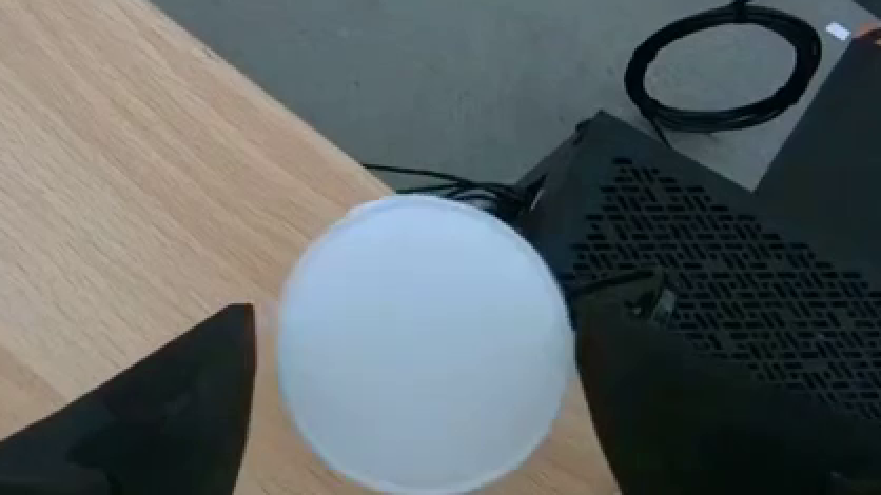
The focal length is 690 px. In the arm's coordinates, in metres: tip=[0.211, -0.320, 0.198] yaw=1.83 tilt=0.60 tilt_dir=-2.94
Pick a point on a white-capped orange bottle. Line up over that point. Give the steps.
White-capped orange bottle: at (424, 346)
Spot straight below the gripper: (414, 328)
Error right in the image ≈ 0.001 m
Error up in the image ≈ -0.003 m
Image right, in the arm's axes = (cos(yaw), sin(yaw)) = (cos(1.83), sin(1.83)) = (-0.256, 0.967)
Image up, in the arm's axes = (-sin(yaw), cos(yaw)) = (-0.967, -0.256)
Move = error right · image right + error up · image up = 0.001 · (-0.256, 0.967) + (-0.003) · (-0.967, -0.256) = (0.003, 0.002) m
Goal = tip + move = (0.211, -0.320) + (0.003, 0.002) = (0.214, -0.318) m
Length of the move = √(0.003² + 0.002²) = 0.004 m
Lined up before moving (within 0.02 m)? 0.004 < 0.02, so yes
